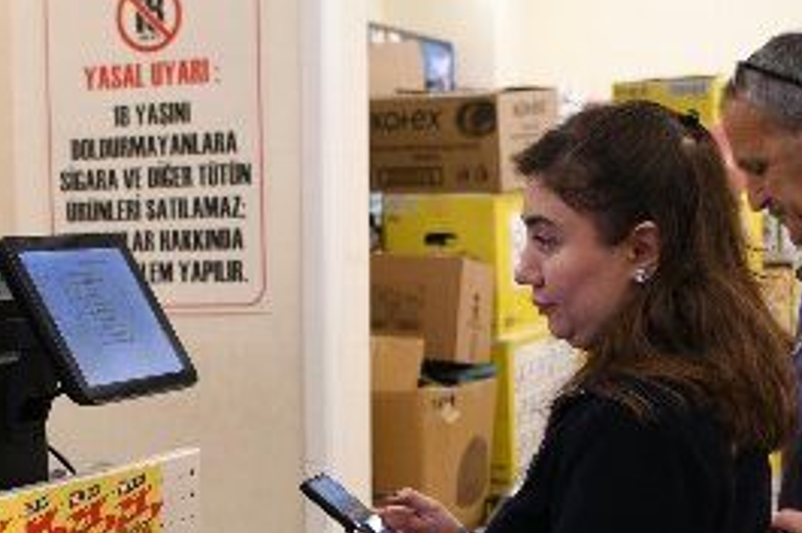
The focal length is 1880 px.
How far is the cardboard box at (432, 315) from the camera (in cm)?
460.5
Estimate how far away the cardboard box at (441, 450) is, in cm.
443.0
